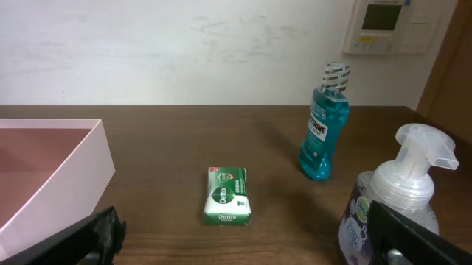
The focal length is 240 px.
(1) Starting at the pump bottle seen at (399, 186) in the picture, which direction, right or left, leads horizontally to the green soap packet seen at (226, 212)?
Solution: Left
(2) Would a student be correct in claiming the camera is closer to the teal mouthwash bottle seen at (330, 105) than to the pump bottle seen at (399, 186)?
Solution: No
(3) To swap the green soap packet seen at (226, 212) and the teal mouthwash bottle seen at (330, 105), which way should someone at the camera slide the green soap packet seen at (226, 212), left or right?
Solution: Right
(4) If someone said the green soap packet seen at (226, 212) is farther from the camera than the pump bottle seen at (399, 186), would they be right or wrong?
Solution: Right
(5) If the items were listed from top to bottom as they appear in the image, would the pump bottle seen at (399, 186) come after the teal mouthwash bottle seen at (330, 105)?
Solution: Yes
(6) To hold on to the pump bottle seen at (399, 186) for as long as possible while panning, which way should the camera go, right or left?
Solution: Right
